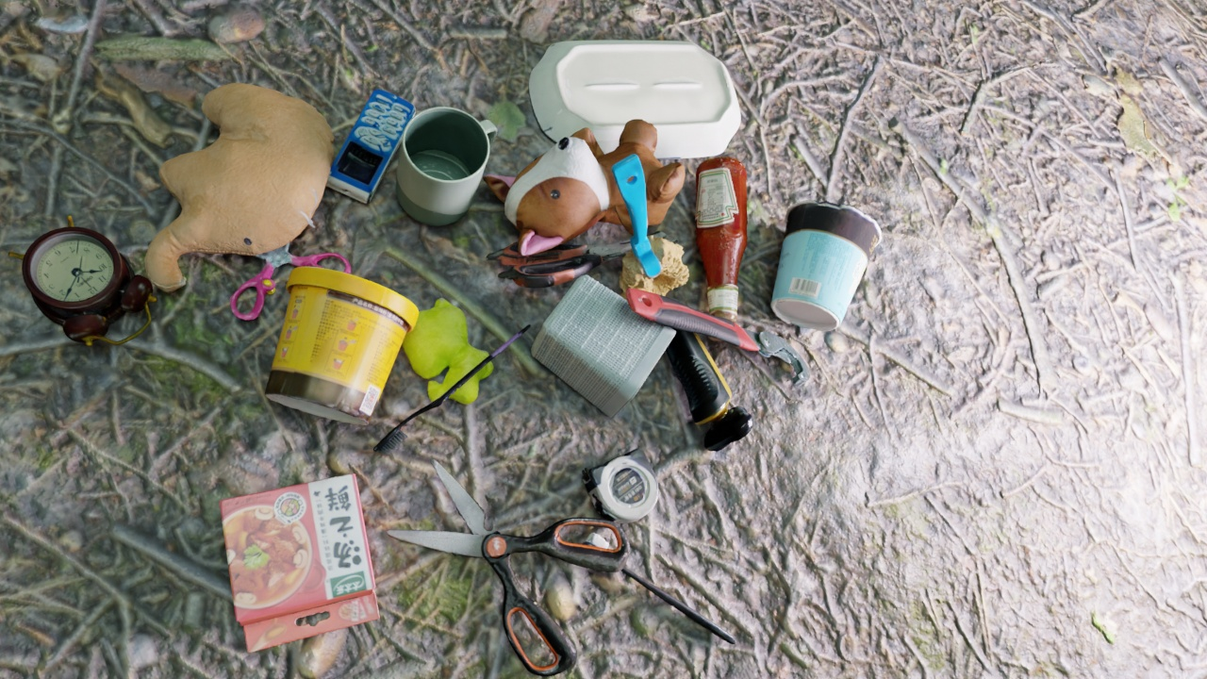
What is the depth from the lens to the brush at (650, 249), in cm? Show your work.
Edges: (637, 157), (646, 291)
Physical span across the view: about 13.1 cm
Span in pixels = sqrt((646 - 637)^2 + (291 - 157)^2) = 134 px
Focal length: about 870 px
Depth = focal length * physical span / span in pixels = 870 * 13.1 / 134 = 85.1 cm
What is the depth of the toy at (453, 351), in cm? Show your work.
Edges: (420, 311), (473, 402)
Physical span across the view: about 10.3 cm
Span in pixels = sqrt((473 - 420)^2 + (402 - 311)^2) = 105 px
Depth = focal length * physical span / span in pixels = 870 * 10.3 / 105 = 85.3 cm
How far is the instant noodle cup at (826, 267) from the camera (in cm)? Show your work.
Edges: (838, 205), (814, 329)
Physical span across the view: about 14.3 cm
Span in pixels = sqrt((838 - 814)^2 + (329 - 205)^2) = 126 px
Depth = focal length * physical span / span in pixels = 870 * 14.3 / 126 = 98.7 cm
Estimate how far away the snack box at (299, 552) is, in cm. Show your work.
Edges: (283, 487), (314, 635)
Physical span across the view: about 13.0 cm
Span in pixels = sqrt((314 - 283)^2 + (635 - 487)^2) = 151 px
Depth = focal length * physical span / span in pixels = 870 * 13.0 / 151 = 74.9 cm
